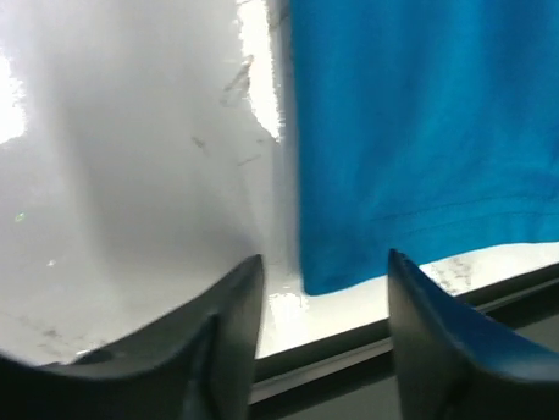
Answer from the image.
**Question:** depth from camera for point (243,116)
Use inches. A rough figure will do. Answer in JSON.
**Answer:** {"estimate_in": 5}

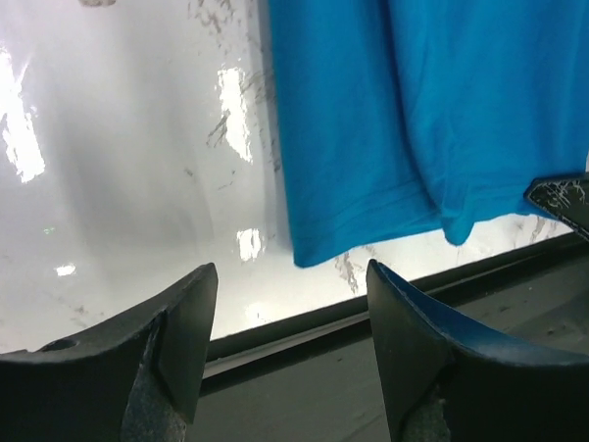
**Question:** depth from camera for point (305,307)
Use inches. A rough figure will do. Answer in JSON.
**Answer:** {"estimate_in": 8}

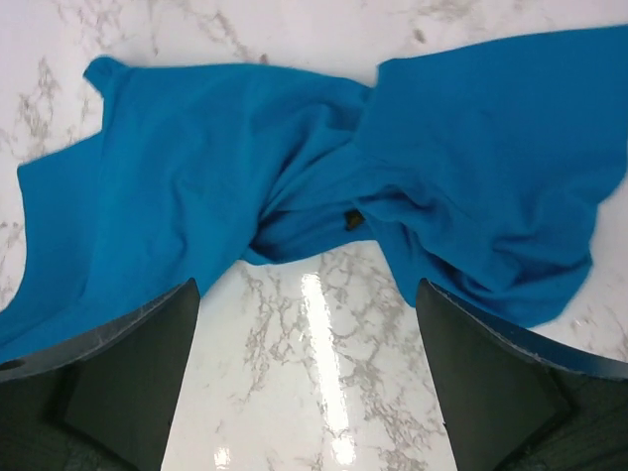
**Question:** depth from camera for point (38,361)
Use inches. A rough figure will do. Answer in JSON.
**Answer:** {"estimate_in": 3}

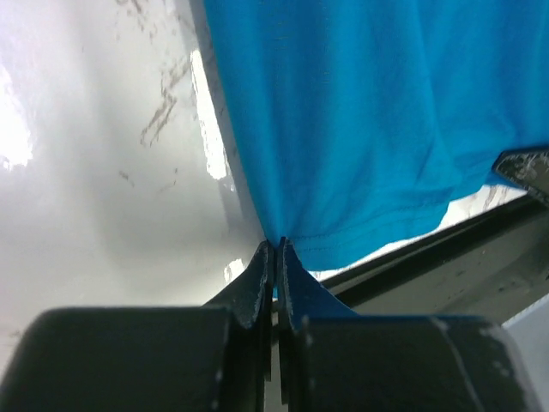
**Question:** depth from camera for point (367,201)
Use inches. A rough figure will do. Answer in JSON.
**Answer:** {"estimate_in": 6}

